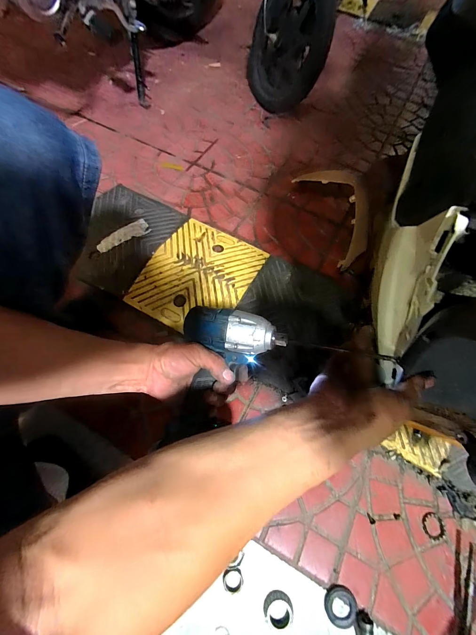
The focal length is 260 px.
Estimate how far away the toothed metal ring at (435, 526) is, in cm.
46.7
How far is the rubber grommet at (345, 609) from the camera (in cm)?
41.3
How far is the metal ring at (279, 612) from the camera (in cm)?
41.2
